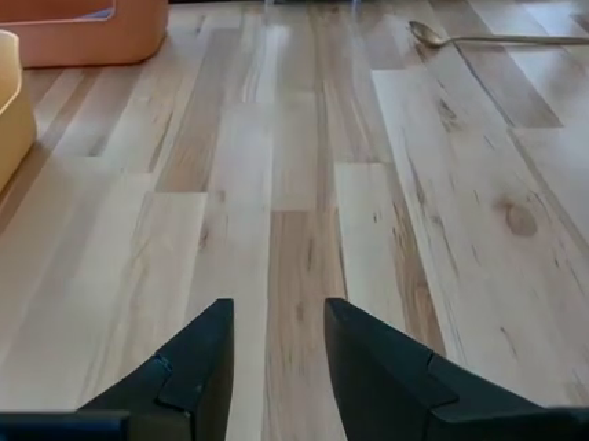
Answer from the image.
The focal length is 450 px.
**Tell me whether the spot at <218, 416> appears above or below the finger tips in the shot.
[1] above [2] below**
[2]

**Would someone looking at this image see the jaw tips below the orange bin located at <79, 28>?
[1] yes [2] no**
[1]

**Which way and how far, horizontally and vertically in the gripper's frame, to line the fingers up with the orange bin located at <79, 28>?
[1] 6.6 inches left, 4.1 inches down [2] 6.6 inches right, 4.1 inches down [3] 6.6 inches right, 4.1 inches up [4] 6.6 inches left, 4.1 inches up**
[4]

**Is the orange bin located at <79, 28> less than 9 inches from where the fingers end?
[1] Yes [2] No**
[2]

